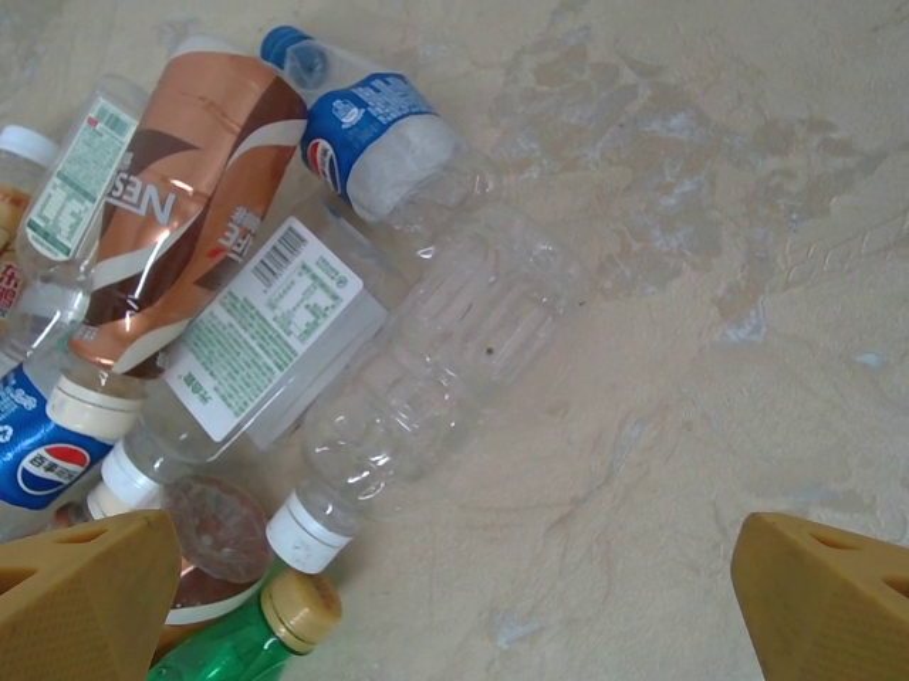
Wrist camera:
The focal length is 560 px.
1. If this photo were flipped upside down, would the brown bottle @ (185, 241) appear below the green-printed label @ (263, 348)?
yes
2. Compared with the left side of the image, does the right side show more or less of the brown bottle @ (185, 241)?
less
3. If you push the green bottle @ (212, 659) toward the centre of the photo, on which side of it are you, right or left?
left
